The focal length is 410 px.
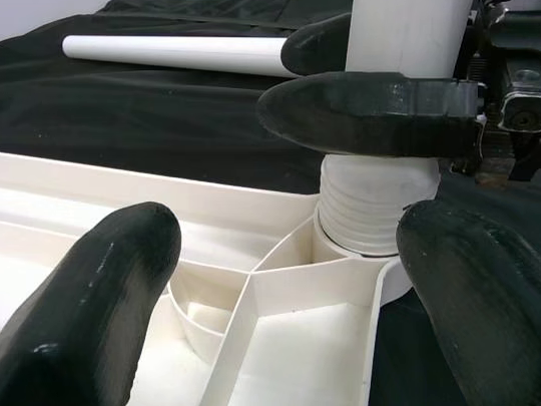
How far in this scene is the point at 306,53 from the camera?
0.177 m

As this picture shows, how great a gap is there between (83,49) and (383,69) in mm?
425

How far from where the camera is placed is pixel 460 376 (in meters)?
0.074

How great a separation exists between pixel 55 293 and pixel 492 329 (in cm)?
6.8

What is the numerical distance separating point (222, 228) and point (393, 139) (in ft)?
0.464

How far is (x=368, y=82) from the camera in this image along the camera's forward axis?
0.117 metres

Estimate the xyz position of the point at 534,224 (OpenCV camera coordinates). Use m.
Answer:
(0.153, 0.012, 0.241)

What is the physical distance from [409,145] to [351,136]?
0.66 inches

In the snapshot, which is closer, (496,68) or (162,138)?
(496,68)

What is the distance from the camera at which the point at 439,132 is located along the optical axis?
115mm

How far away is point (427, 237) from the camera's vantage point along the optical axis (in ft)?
0.290

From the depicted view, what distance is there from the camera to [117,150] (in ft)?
1.097

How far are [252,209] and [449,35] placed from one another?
136mm

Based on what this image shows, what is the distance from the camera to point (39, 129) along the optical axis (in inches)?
14.56

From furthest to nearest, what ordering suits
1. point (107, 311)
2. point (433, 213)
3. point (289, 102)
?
1. point (289, 102)
2. point (433, 213)
3. point (107, 311)

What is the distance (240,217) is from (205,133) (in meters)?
0.128

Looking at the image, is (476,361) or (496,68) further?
(496,68)

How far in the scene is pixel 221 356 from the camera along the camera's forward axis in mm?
163

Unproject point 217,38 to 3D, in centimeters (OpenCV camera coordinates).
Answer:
(-4.8, -14.8, 36.1)

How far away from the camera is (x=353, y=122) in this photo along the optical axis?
0.117 m

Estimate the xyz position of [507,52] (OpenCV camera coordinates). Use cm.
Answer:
(6.7, -4.3, 11.6)

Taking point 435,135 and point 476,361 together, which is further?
point 435,135

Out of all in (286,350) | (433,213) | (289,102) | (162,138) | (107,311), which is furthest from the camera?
(162,138)
